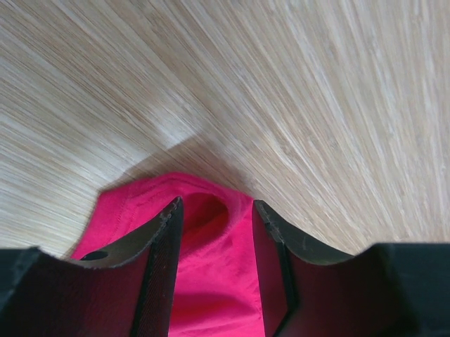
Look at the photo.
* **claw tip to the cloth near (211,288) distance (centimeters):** 13.2
